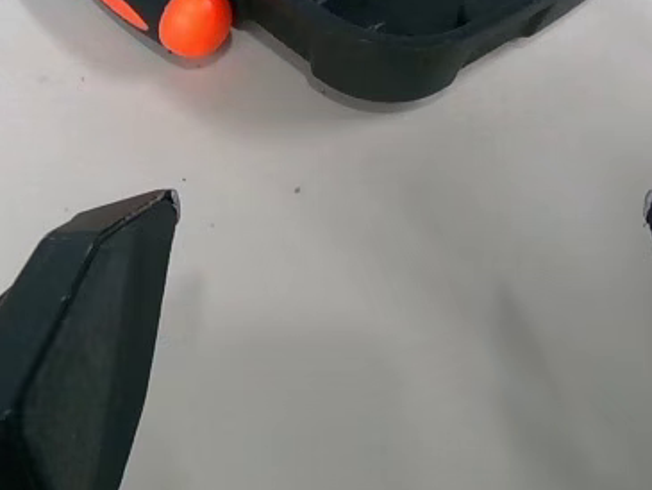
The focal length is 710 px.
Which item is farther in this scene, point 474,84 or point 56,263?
point 474,84

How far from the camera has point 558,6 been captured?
0.634ft

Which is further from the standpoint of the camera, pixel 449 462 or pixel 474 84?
pixel 474 84

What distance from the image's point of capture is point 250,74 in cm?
18.6

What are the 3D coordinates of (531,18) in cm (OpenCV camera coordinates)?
(5.7, -6.2, 18.8)

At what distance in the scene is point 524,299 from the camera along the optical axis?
0.546 feet

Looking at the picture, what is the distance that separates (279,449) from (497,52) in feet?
0.42

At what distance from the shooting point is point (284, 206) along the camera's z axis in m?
0.17

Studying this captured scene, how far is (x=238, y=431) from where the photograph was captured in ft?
0.48

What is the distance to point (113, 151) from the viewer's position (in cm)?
17.2

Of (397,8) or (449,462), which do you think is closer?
(449,462)

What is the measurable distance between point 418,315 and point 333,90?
6.6 cm

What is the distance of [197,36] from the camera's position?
0.582 feet

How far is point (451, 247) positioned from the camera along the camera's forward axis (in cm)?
17.1

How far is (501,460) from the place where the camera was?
149 millimetres

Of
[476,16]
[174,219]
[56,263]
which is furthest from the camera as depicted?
[476,16]

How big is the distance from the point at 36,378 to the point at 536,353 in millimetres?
122

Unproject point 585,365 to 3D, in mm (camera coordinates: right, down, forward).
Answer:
(59, 27, 160)

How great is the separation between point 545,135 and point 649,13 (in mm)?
69

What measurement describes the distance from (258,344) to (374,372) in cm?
2.6

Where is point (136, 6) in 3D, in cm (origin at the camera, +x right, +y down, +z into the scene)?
(-4.9, -6.1, 17.8)

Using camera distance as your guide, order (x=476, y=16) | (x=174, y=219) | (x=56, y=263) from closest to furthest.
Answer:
(x=56, y=263), (x=174, y=219), (x=476, y=16)
